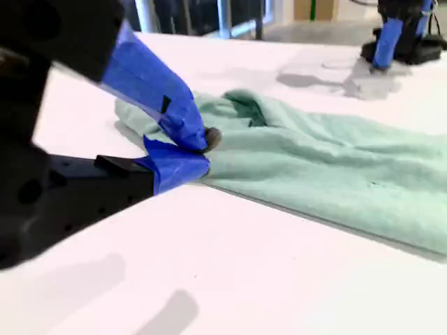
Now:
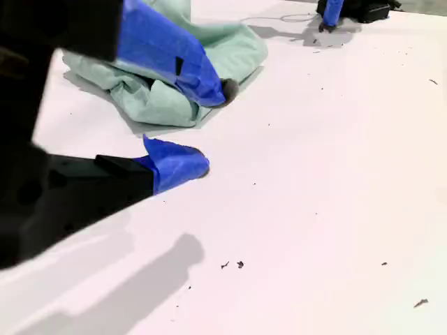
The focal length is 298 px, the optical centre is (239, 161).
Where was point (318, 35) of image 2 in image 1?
[361, 83]
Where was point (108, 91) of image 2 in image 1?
hidden
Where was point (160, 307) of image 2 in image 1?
out of view
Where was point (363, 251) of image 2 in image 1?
out of view
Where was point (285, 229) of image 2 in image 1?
out of view
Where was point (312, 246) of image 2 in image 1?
out of view
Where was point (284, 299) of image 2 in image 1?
out of view
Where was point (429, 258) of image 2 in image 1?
out of view
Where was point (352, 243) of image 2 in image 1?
out of view
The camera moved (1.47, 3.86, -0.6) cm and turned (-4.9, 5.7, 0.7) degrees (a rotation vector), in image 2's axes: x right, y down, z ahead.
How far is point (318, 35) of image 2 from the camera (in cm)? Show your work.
Match in image 1: (361, 83)
Lens distortion: too large to triangulate
Estimated depth ≈ 42.1 cm
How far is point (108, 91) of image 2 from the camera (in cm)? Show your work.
Match in image 1: hidden, so can't triangulate
Estimated depth ≈ 34.0 cm
